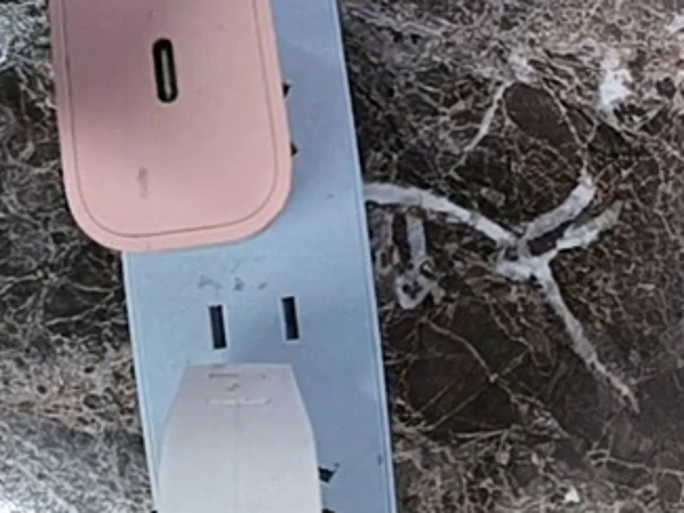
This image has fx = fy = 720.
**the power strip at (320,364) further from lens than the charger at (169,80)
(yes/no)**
yes

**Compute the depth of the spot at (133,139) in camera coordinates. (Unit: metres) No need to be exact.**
~0.08 m

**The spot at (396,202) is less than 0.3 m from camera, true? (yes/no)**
yes

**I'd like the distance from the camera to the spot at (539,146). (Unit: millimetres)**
~163 mm

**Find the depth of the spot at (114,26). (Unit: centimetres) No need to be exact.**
~8 cm

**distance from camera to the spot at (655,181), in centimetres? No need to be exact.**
~17 cm

